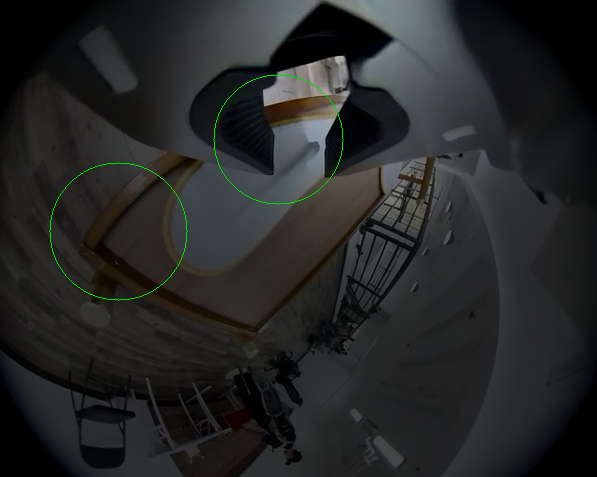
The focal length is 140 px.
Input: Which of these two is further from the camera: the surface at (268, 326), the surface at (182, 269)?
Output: the surface at (268, 326)
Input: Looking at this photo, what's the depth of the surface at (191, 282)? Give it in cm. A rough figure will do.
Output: 12 centimetres
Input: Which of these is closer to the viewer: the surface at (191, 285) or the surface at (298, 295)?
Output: the surface at (191, 285)
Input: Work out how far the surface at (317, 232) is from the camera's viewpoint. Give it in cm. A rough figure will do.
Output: 23 centimetres
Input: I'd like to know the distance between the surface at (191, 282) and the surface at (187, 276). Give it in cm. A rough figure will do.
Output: 1 centimetre
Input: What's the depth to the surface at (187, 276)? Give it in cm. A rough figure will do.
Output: 11 centimetres
